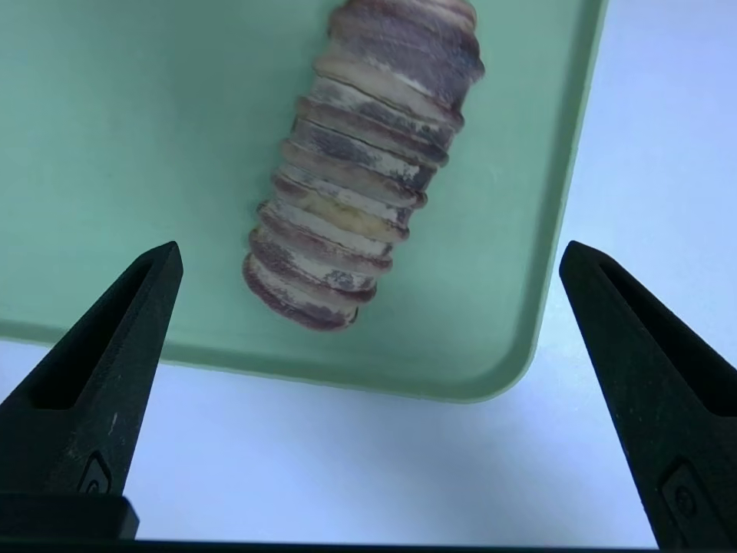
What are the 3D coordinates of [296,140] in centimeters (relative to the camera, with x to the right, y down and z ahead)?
(-3.1, -5.7, 20.8)

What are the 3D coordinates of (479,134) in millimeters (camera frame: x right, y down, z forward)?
(51, -66, 236)

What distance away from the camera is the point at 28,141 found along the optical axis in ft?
0.807

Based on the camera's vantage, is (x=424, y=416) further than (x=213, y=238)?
Yes

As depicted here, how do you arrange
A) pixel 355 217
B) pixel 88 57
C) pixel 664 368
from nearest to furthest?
pixel 664 368 → pixel 355 217 → pixel 88 57

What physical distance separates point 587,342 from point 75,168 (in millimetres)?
254

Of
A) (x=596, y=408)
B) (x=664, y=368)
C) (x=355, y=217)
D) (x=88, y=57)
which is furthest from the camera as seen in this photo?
(x=596, y=408)

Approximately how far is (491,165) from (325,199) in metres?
0.085

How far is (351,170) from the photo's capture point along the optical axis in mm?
201

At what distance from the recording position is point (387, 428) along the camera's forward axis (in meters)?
0.278

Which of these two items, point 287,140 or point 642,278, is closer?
point 287,140

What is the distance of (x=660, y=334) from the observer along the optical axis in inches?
3.66

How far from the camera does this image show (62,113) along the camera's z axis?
242mm

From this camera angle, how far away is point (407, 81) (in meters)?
0.194

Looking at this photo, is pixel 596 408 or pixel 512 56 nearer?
pixel 512 56

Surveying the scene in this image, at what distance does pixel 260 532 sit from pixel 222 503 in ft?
0.098

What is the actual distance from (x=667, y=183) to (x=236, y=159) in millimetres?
203

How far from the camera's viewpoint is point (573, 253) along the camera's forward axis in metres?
0.118

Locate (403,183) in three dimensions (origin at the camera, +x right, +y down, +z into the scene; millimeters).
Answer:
(14, -39, 209)

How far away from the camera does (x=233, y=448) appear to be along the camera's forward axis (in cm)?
28.7

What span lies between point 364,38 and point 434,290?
122 mm

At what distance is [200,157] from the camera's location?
0.244m

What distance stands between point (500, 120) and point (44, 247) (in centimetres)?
24.7
